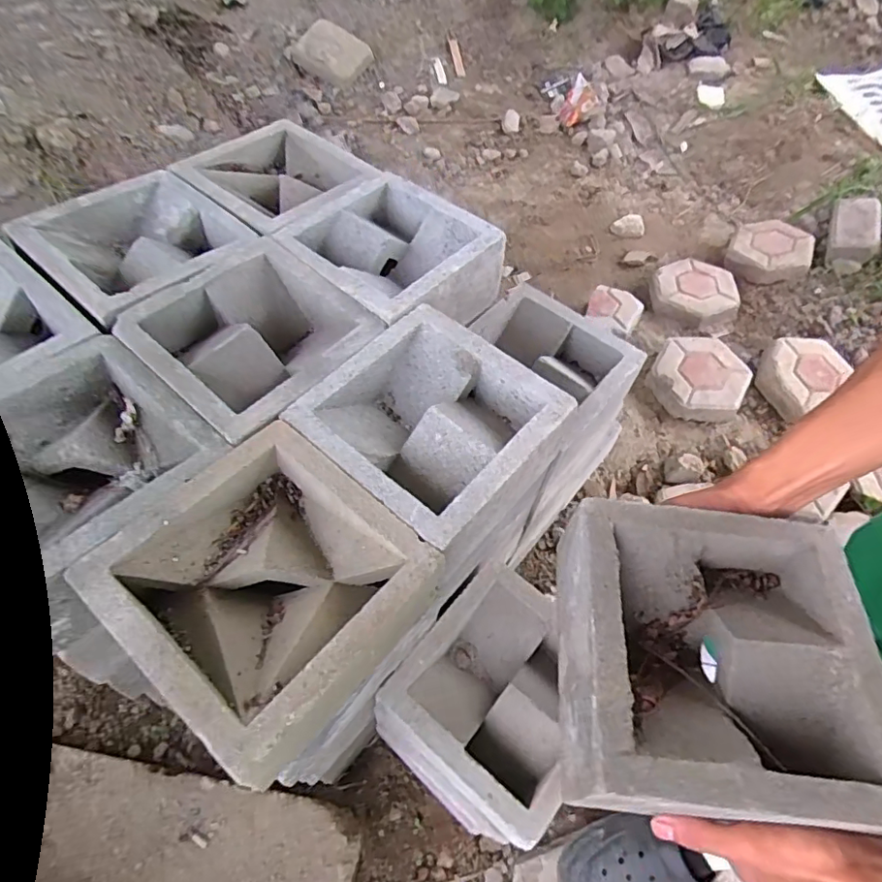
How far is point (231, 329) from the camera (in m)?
0.53
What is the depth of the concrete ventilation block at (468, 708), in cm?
58.2
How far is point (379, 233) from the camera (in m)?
0.62
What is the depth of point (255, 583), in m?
0.39
